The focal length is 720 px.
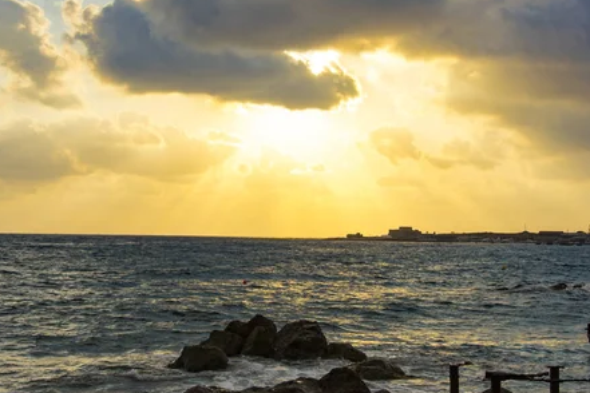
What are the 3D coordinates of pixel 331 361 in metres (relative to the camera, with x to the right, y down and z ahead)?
(1.41, 6.43, 28.26)

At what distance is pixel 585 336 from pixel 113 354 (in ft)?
76.3

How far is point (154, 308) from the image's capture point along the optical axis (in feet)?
157

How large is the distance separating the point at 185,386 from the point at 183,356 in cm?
342

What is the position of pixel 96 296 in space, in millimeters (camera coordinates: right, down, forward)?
(-15369, 7753, 57120)

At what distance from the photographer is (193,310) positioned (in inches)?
1846

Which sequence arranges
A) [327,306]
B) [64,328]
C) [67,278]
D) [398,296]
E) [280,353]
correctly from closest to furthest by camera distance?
1. [280,353]
2. [64,328]
3. [327,306]
4. [398,296]
5. [67,278]

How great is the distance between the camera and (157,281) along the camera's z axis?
242 ft

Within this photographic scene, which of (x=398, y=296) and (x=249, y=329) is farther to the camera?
(x=398, y=296)

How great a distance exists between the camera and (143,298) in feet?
179

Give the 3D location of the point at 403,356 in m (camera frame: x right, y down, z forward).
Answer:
(4.53, 6.69, 30.27)

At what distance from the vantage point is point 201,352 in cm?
2657

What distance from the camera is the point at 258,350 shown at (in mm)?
29209

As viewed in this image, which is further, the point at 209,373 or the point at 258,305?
the point at 258,305

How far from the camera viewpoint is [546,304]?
56020mm

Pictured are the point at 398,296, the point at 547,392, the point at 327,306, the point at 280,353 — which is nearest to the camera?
the point at 547,392

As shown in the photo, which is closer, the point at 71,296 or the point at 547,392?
the point at 547,392

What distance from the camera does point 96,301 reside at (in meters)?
52.9

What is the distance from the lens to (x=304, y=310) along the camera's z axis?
165 ft

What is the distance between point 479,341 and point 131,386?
17.8 meters

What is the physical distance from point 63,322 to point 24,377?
50.1 feet

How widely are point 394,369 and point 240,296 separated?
116 feet

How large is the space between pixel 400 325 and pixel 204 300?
18.2m
